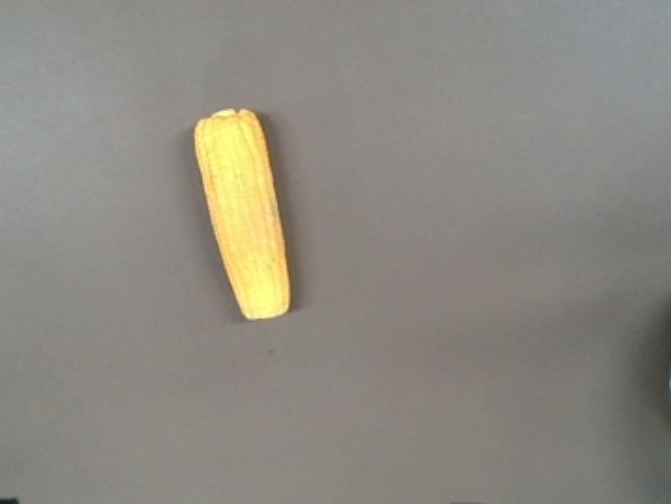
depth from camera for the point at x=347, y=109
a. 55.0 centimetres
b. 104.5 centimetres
a.
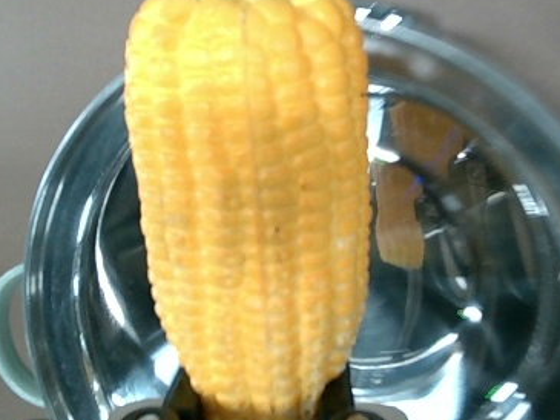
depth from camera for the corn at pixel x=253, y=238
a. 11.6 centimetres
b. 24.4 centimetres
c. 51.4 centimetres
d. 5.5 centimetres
a.
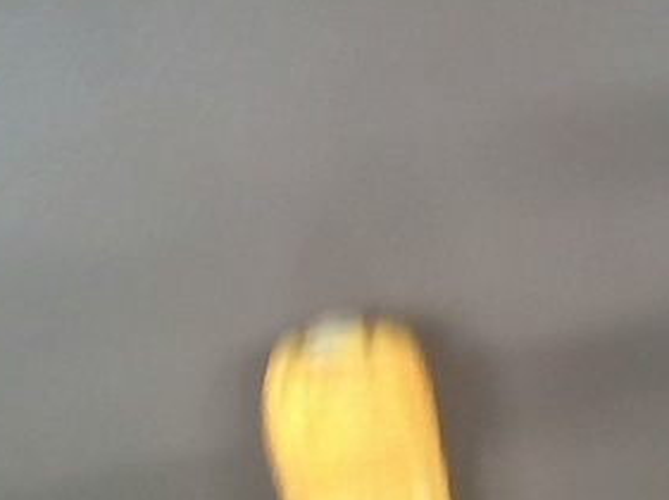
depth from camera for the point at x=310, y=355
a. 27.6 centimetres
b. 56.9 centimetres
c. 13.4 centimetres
a.
